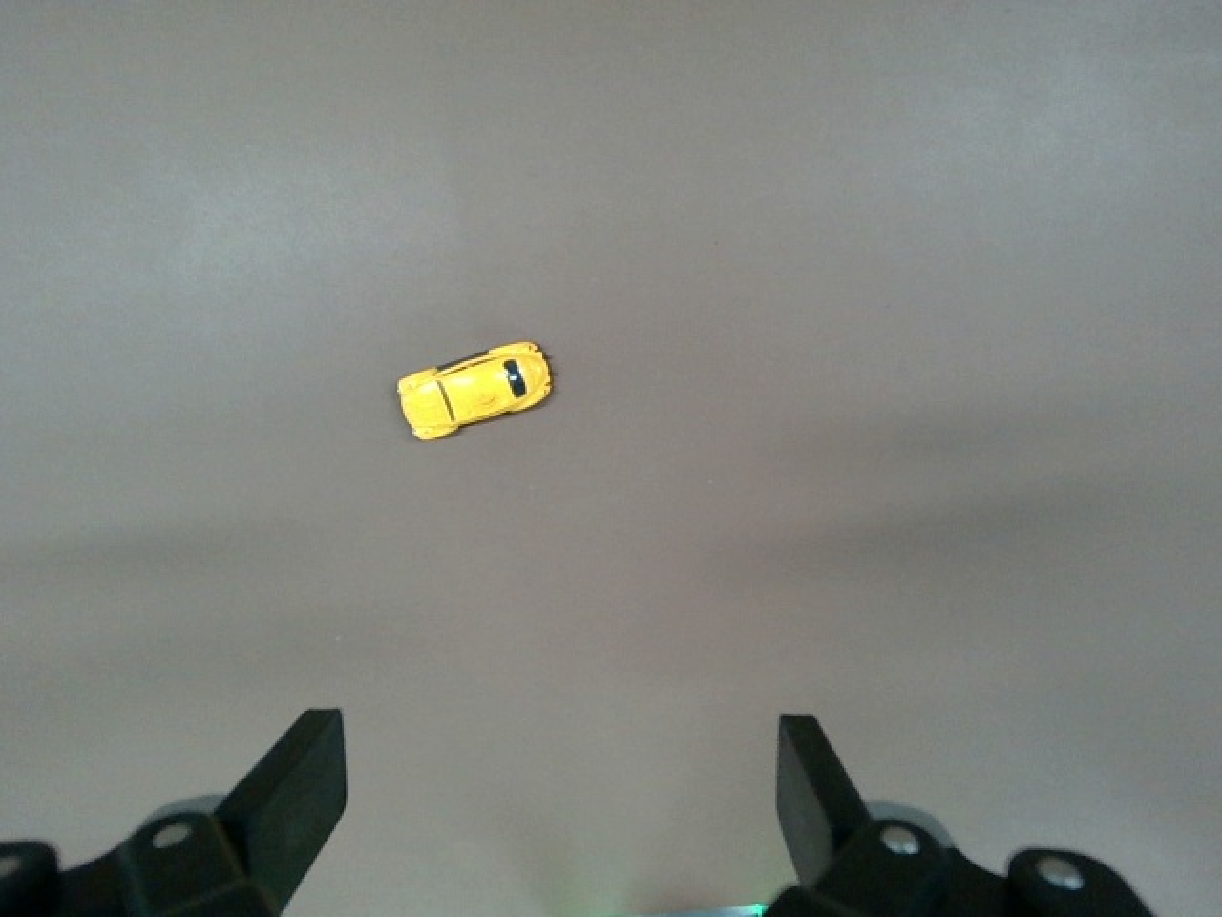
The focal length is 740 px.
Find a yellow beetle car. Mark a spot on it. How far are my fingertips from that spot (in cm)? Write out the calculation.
Where the fingertips would meet: pixel (567, 730), depth: about 16.4 cm
Yellow beetle car: pixel (503, 381), depth: about 49.7 cm
Ahead = object depth - fingertip depth = 49.7 - 16.4 = 33.3 cm
Right of the fingertips: about -6.5 cm
Down from the fingertips: about -11.4 cm
Distance = sqrt(ahead^2 + right^2 + down^2) = sqrt(33.3^2 + (-6.5)^2 + (-11.4)^2) = 35.8 cm
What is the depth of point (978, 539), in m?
0.553
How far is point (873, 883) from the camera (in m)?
0.095
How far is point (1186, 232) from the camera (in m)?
0.501
